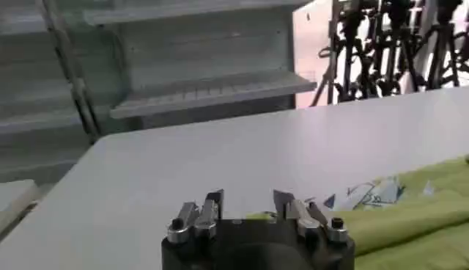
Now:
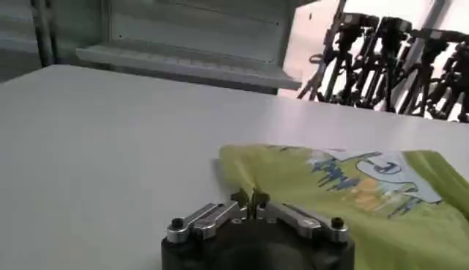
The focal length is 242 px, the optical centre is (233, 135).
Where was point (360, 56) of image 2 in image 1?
[369, 39]
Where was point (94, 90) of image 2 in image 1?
[138, 153]
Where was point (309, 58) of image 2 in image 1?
[318, 53]
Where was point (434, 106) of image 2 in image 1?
[466, 62]
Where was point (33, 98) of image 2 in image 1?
[97, 175]
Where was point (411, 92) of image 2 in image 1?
[436, 55]
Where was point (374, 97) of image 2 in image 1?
[395, 72]
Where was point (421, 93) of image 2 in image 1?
[447, 53]
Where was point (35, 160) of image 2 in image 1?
[117, 230]
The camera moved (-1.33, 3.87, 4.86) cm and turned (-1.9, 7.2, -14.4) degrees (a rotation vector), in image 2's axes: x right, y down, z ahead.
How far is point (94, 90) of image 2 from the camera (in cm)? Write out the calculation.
Same point in image 1: (138, 153)
Lens distortion: small
With the camera's turn undone = (138, 153) rotated by (1.9, -7.2, 14.4) degrees = (101, 116)
Disparity in y = 116 - 90 = 26 px
Pixels from centre = 116 - 135 = -19 px
Depth = (focal length * move down - pixels from centre * move ahead) / disparity = (242 * 3.87 - (-19) * 4.86) / 26 = (936.54 - (-92.34)) / 26 = 1028.88 / 26 = 39.6 cm
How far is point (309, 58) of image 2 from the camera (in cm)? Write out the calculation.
Same point in image 1: (318, 53)
Lens distortion: small
With the camera's turn undone = (318, 53) rotated by (1.9, -7.2, 14.4) degrees = (304, 67)
Disparity in y = 67 - 58 = 9 px, too small to triangulate
Depth ≈ 136.0 cm
